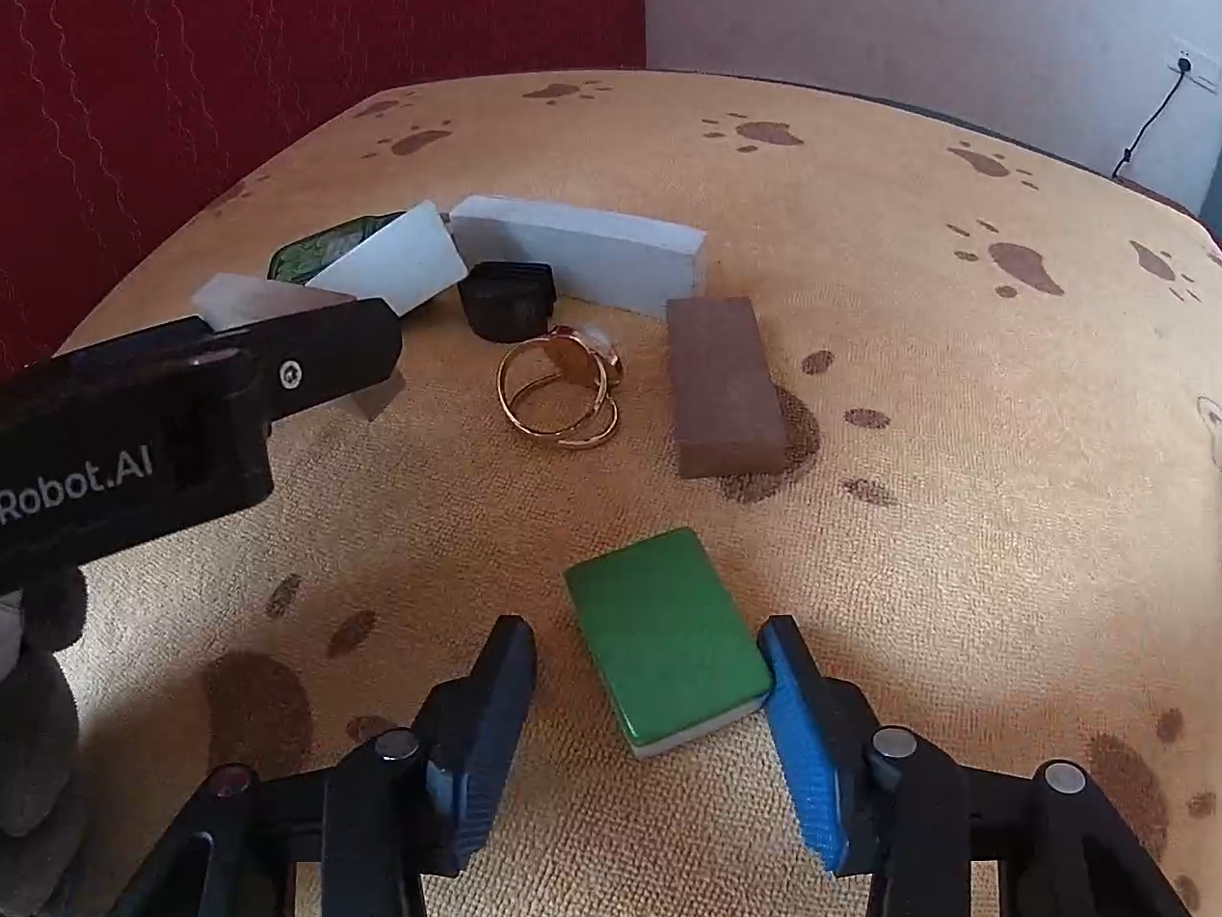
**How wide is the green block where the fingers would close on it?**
about 1.2 inches

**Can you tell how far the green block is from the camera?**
about 4.3 inches

